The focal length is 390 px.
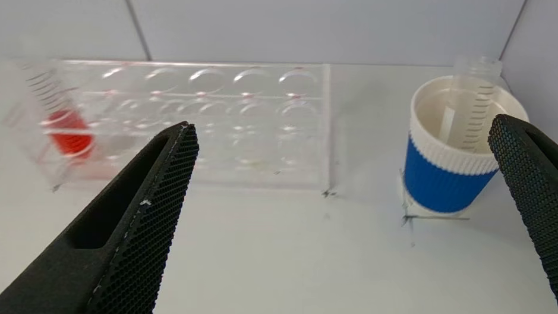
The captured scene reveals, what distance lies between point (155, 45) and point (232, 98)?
177 mm

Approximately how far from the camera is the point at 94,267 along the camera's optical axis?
0.076m

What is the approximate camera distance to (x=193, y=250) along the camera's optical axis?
0.986ft

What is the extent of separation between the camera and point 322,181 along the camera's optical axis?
331mm

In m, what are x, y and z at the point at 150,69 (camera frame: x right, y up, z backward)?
(-0.108, 0.074, -0.337)

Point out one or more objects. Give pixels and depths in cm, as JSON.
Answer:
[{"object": "empty tube", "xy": [476, 94], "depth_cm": 26.7}]

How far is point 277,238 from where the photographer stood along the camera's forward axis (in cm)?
30.2

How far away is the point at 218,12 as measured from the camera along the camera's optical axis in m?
0.403

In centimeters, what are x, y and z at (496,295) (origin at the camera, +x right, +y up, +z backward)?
(15.3, -9.8, -26.1)

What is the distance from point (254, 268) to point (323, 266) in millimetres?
51

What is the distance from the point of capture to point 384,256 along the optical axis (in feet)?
0.940

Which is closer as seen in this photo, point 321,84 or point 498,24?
point 321,84

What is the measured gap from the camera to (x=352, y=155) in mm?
350

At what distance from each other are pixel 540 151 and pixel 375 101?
30.5 centimetres

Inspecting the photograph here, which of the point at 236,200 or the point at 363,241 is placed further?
the point at 236,200

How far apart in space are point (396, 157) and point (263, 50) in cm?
19.4

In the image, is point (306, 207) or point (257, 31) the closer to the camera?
point (306, 207)

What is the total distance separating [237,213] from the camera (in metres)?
0.319
